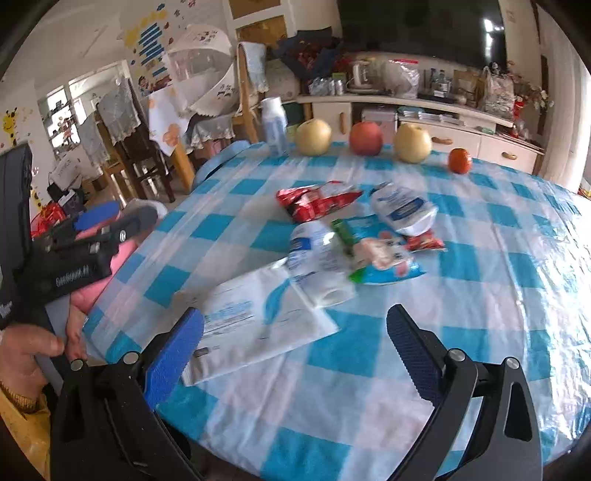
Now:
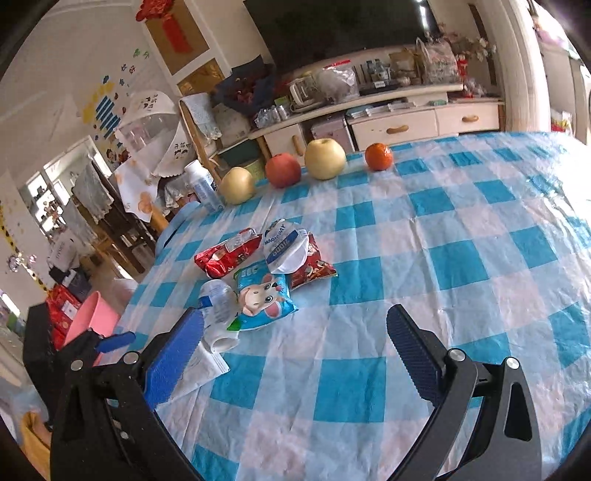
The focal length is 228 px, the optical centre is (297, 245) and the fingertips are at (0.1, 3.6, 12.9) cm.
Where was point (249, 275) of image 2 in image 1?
[362, 227]
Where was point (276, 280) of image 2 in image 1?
[397, 239]
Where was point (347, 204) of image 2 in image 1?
[436, 191]
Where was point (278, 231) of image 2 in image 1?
[392, 193]
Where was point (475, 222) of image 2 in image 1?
[535, 244]
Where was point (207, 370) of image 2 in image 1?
[311, 328]
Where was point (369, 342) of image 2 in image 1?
[476, 316]
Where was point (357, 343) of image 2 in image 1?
[467, 315]
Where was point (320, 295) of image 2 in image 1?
[430, 266]
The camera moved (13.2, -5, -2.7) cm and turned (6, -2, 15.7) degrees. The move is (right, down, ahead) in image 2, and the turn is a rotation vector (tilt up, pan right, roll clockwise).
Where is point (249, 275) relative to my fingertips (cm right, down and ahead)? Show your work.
Same point in image 1: (362, 227)
Lens distortion: small
Corrected for the turn = (362, 227) rotated by (-6, 2, -15.7) degrees = (366, 233)
Parallax in x = 366 − 249 = 117 px
Pixels from centre = 366 − 297 = 69 px
Depth = (focal length × move right − pixels from centre × move ahead) / parallax = (228 × 13.2 − 69 × (-2.7)) / 117 = (3009.6 − (-186.3)) / 117 = 3195.9 / 117 = 27.3 cm
Right of the camera = (x − centre x) × depth / focal length = (249 − 297) × 27.3 / 228 = -5.7 cm
Down from the camera = (y − centre y) × depth / focal length = (275 − 245) × 27.3 / 228 = 3.6 cm
From the fingertips = (right, down, depth) − fingertips = (-5.7, 3.6, 27.3) − (0.1, 3.6, 12.9) = (-5.8, 0.0, 14.4) cm
Between the fingers? no
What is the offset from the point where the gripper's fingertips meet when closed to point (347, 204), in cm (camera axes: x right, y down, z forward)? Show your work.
Same point in image 1: (436, 191)
Lens distortion: too large to triangulate
Depth ≈ 34.3 cm
Right of the camera ≈ 7.8 cm
Down from the camera ≈ -6.4 cm
From the fingertips = (right, down, depth) − fingertips = (7.8, -6.4, 34.3) − (0.1, 3.6, 12.9) = (7.7, -10.0, 21.4) cm
Between the fingers? no
